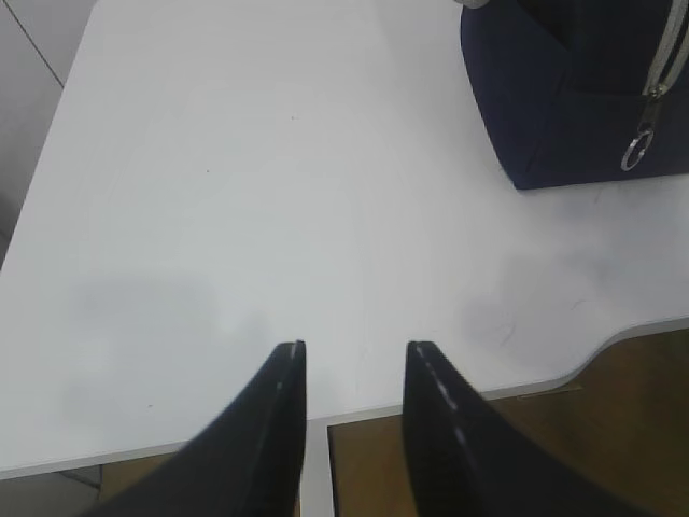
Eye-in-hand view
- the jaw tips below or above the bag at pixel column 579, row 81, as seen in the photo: below
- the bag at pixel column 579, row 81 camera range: 312 millimeters
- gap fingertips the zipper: 290 millimeters
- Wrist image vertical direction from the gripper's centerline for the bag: up
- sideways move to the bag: right by 133 millimeters
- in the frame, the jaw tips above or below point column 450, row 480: above
